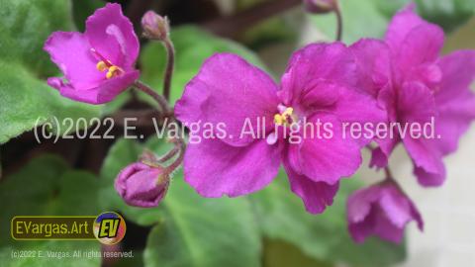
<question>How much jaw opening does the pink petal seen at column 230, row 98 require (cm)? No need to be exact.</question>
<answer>2 cm</answer>
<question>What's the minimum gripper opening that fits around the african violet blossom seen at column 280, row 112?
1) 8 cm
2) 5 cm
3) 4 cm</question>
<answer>3</answer>
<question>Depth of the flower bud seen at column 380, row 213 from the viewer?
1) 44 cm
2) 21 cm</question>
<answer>2</answer>
